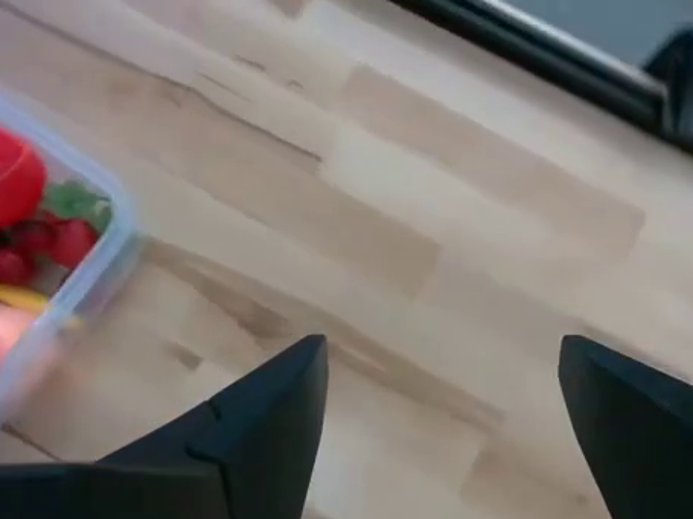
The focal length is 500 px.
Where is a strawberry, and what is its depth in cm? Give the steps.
Location: (75, 235)
Edges: (53, 261), (87, 221)
Size in the image = sqrt((87 - 53)^2 + (261 - 221)^2) = 52 px
Real size ≈ 2.9 cm
Depth = focal length * real size / size in the image = 500 * 2.9 / 52 = 27.9 cm
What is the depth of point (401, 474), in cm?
29.3
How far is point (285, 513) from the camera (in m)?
0.079
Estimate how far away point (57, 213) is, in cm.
28.2
